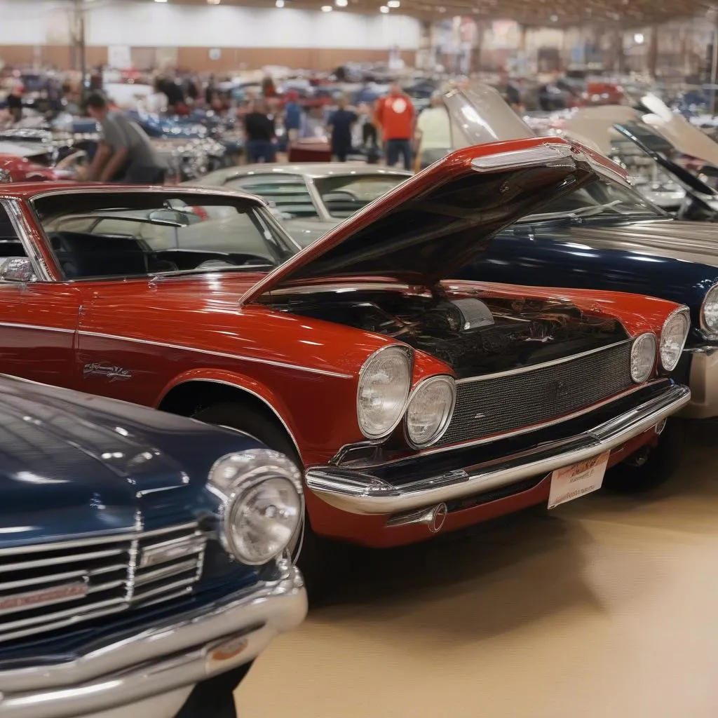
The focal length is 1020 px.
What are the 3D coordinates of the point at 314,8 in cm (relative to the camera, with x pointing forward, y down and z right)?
(1323, -456, -58)

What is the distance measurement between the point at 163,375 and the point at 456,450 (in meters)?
0.94

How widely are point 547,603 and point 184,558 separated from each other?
1697 millimetres

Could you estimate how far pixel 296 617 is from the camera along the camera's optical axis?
2082 mm

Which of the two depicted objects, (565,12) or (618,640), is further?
(565,12)

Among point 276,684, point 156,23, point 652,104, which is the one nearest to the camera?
point 276,684

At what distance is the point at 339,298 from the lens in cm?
354

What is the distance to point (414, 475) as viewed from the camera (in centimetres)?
283

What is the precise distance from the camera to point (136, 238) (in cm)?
395

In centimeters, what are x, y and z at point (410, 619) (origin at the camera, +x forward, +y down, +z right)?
(318, 81, 16)

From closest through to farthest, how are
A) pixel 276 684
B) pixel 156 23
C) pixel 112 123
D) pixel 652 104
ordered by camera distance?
1. pixel 276 684
2. pixel 652 104
3. pixel 112 123
4. pixel 156 23

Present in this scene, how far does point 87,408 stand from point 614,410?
2.01m

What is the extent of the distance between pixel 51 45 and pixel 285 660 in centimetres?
1065

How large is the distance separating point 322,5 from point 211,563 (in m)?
12.3

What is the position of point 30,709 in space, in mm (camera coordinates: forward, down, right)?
(1647, 567, -531)

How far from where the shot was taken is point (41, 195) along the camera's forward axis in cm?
377

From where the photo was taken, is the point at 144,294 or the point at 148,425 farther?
the point at 144,294

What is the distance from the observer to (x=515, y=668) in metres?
2.88

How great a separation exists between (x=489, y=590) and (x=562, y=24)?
10.9m

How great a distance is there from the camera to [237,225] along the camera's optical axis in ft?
14.3

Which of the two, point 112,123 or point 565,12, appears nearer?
point 112,123

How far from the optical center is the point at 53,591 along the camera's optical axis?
1.75 meters

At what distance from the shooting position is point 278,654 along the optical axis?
2.94 metres
